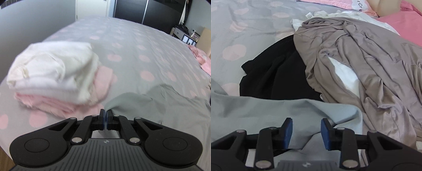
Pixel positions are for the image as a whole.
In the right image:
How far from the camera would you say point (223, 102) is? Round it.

The depth is 24 centimetres.

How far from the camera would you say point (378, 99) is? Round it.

The depth is 24 centimetres.

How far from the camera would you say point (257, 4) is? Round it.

The depth is 59 centimetres.

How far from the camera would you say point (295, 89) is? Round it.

The depth is 30 centimetres.

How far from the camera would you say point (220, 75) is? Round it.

The depth is 31 centimetres.

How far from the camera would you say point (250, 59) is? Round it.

The depth is 36 centimetres.

